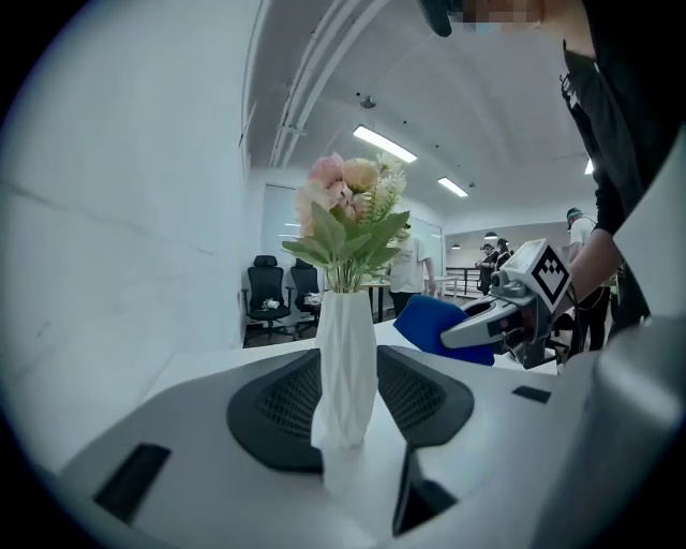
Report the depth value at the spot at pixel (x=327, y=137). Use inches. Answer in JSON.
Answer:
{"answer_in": 99.6}
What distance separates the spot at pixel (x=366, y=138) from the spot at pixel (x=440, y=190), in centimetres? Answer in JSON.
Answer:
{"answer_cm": 361.5}
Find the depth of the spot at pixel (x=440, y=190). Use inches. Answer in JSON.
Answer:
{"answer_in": 169.9}
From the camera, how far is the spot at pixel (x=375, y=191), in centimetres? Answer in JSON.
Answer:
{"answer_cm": 15.2}
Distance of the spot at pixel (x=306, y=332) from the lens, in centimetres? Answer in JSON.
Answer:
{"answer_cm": 225.7}
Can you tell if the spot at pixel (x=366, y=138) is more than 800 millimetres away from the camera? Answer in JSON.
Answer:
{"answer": true}
